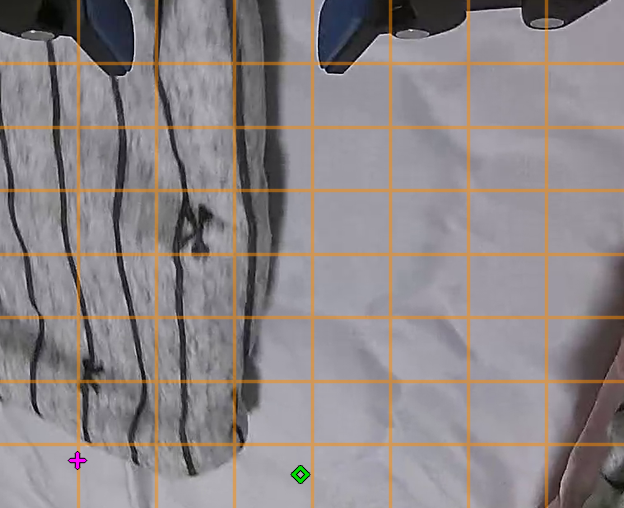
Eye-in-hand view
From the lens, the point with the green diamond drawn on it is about 0.33 meters away.
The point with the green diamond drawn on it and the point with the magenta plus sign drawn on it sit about 0.18 meters from each other.
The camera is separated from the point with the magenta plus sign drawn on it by 0.40 meters.
